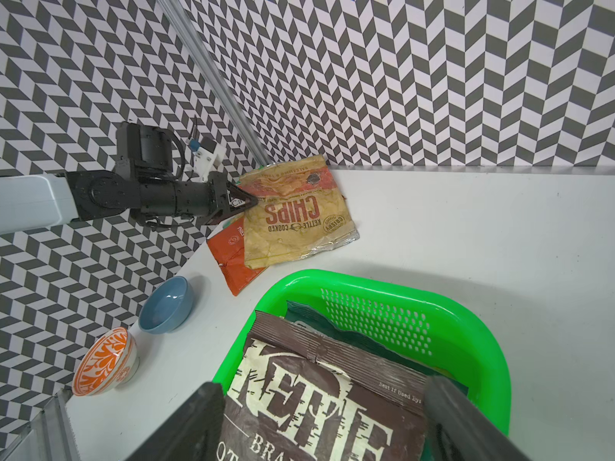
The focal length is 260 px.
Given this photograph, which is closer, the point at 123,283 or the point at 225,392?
the point at 225,392

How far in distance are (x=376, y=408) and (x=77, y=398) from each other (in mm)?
641

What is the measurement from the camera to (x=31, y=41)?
1.450 feet

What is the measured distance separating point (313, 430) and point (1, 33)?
0.708 meters

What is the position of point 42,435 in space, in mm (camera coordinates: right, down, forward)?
(-529, 380, 489)

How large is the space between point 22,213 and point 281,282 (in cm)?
29.4

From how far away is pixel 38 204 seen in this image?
279 millimetres

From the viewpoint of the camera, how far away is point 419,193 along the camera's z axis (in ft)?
1.576

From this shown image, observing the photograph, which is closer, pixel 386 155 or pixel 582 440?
pixel 582 440

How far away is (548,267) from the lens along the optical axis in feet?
1.049

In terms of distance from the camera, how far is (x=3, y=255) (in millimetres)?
458

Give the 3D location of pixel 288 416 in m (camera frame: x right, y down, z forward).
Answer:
(-0.017, 0.152, 0.221)

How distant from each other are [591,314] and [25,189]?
0.615 m

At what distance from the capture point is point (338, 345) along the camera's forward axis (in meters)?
0.236

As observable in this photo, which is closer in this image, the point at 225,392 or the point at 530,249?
the point at 225,392

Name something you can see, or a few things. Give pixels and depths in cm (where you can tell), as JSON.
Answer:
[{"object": "dark green bag", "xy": [342, 331]}, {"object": "bright green perforated plastic basket", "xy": [478, 331], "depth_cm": 21.9}, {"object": "orange foil bag", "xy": [234, 255], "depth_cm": 54.6}, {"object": "orange-patterned bowl", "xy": [104, 361], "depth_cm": 49.8}, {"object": "blue glazed bowl", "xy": [167, 305]}]

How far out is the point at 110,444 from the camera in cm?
40.3

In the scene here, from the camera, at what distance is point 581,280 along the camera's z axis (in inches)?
11.73
